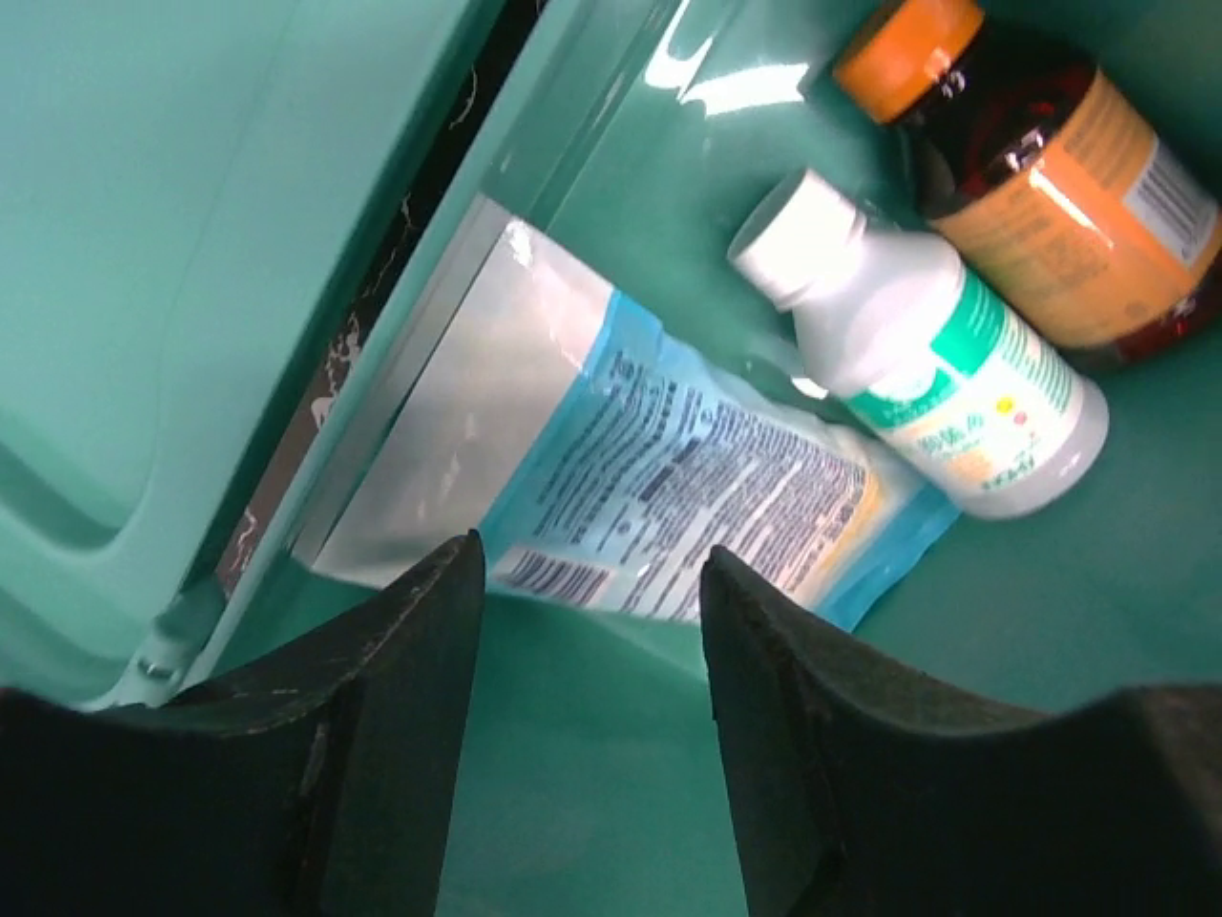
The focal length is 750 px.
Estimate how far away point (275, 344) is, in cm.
10.4
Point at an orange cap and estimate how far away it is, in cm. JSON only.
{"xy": [909, 42], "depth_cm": 15.5}
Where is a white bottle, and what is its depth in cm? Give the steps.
Location: (905, 335)
Edge pixels: (766, 201), (1067, 490)
Size in pixels = sqrt((1067 - 766)^2 + (490 - 201)^2) = 417 px
Actual size: about 10.2 cm
Distance from the camera = focal length * actual size / size in pixels = 750 * 10.2 / 417 = 18.3 cm
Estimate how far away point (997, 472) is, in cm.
18.3
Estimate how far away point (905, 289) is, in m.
0.169
